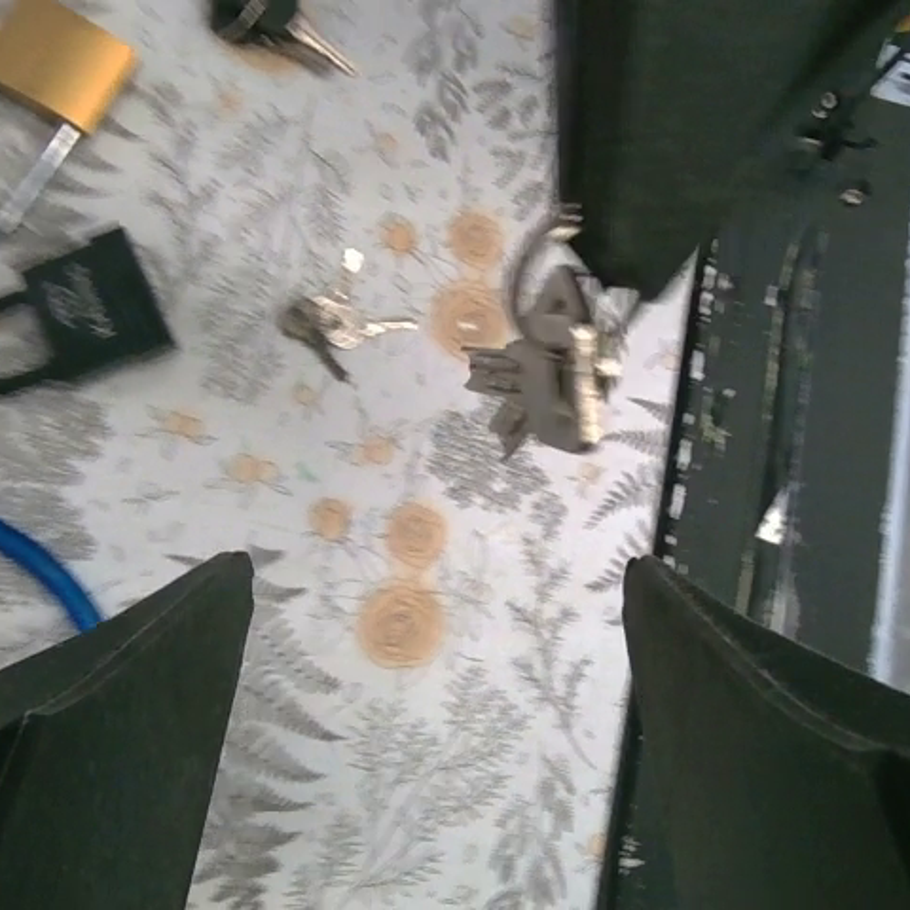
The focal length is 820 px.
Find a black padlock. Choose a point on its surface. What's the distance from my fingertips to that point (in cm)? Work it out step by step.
Where the fingertips would meet: pixel (437, 566), depth ≈ 14.9 cm
Black padlock: pixel (93, 306), depth ≈ 33.3 cm
Ahead = object depth − fingertip depth = 33.3 − 14.9 = 18.4 cm
Right of the fingertips ≈ -14.4 cm
Down from the fingertips ≈ -8.3 cm
Total distance = √(ahead² + right² + down²) = √(18.4² + (-14.4)² + (-8.3)²) = 24.8 cm
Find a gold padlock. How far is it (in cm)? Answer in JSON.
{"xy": [46, 57], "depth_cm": 35.3}
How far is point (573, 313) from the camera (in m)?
0.099
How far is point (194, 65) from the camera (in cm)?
38.2
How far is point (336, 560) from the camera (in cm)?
36.7
